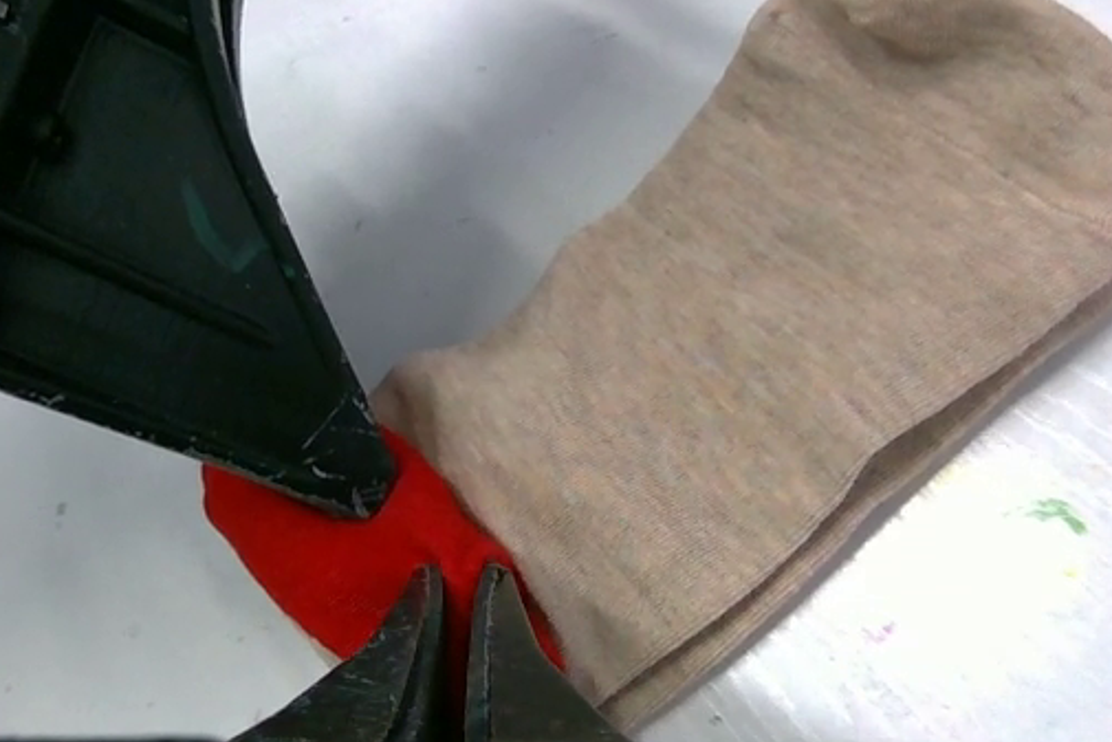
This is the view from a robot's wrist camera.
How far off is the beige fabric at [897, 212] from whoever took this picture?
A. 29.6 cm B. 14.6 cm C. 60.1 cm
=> B
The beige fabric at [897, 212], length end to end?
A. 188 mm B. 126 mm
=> B
